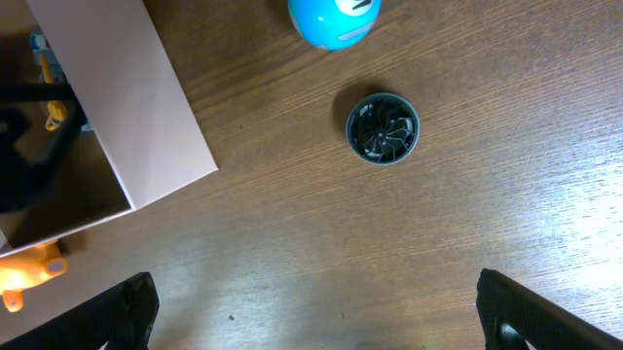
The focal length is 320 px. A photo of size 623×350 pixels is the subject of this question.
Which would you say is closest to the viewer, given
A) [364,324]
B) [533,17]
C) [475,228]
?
[533,17]

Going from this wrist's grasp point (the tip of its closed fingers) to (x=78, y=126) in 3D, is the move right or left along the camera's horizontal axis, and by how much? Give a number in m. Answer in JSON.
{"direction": "left", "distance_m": 0.150}

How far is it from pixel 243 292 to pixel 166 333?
15.2 centimetres

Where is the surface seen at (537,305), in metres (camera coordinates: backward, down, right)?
(-0.069, 0.029, 0.051)

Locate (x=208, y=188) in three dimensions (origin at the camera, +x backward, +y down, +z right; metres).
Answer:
(-0.321, 0.015, -0.101)

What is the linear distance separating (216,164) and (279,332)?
20.0 cm

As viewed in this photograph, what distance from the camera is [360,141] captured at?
9.40 inches

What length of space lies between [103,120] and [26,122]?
9.4cm

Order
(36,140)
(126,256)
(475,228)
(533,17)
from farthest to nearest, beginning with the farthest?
(126,256), (36,140), (475,228), (533,17)

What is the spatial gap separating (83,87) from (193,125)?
95 millimetres

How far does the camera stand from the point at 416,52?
23.1 centimetres

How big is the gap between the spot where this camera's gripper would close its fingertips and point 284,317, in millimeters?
279

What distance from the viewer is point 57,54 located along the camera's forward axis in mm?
206

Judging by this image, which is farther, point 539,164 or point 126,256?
point 126,256

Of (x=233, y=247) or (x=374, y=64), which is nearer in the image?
(x=374, y=64)

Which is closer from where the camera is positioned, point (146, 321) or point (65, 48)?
point (146, 321)

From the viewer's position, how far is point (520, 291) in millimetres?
76

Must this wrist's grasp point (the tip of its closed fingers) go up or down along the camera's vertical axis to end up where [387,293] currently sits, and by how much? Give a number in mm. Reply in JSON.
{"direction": "down", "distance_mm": 78}

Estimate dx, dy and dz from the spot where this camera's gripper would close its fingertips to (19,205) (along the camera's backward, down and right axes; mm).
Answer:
(-78, -17, -160)

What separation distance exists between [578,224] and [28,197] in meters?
0.364

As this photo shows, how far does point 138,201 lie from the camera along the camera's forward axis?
0.228 metres

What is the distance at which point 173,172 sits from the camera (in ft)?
0.868

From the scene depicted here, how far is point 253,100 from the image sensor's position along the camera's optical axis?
27.9 cm

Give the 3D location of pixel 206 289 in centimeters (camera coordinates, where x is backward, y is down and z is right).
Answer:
(-36.5, 13.4, -11.8)

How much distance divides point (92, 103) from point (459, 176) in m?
0.275

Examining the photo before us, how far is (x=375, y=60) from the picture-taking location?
0.241 m

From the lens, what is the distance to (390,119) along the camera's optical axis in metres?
0.226
